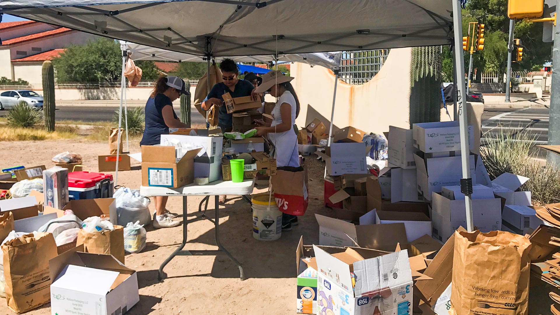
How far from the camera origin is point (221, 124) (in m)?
5.46

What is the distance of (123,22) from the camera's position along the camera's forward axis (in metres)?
4.50

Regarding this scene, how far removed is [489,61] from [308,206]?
3522 cm

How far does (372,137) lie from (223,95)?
163 inches

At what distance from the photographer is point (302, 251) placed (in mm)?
3283

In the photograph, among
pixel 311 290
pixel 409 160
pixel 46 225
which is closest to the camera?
pixel 311 290

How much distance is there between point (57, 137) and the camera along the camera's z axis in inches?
488

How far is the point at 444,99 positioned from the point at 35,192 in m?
8.64

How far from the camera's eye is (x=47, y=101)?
13.6 metres

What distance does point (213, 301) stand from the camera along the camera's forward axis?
326 cm

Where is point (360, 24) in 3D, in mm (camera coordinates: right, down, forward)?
(1016, -1665, 5176)

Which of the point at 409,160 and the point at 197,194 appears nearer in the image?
the point at 197,194

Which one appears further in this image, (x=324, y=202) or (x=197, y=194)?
(x=324, y=202)

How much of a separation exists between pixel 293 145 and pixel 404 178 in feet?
4.13

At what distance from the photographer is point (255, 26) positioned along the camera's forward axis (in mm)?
5332

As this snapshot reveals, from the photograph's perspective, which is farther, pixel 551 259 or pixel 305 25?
pixel 305 25

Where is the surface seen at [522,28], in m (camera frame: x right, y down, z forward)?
(20.54, -10.95, 34.91)

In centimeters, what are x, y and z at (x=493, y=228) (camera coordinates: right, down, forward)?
(185, 61, 357)

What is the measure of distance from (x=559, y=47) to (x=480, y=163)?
2.56 meters

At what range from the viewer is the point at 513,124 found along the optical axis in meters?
15.0

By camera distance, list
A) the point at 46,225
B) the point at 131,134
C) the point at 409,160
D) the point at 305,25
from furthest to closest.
the point at 131,134, the point at 305,25, the point at 409,160, the point at 46,225

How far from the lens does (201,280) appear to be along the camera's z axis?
3615 mm

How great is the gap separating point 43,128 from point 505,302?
49.3 ft
